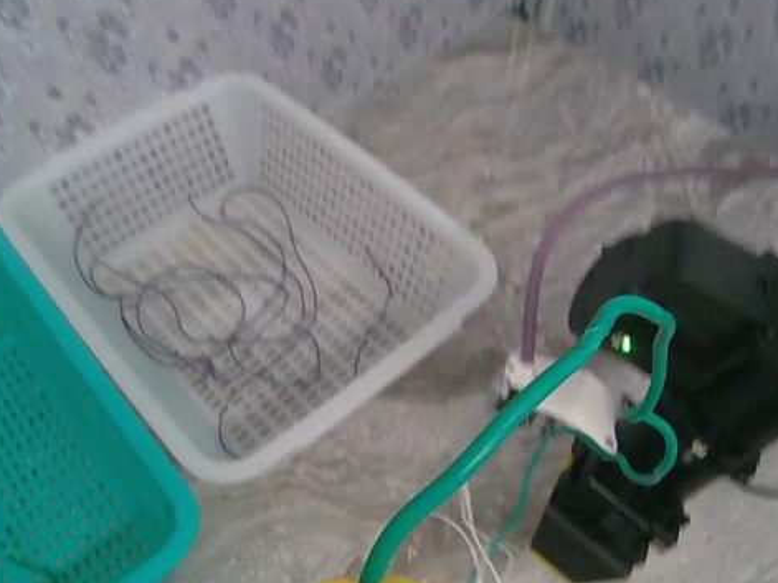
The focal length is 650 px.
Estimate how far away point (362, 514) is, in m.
0.482
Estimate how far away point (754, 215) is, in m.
0.617
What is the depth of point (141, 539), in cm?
47.6
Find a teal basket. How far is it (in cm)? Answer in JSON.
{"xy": [4, 506], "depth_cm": 49.3}
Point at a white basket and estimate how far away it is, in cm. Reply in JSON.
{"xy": [232, 132], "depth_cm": 62.4}
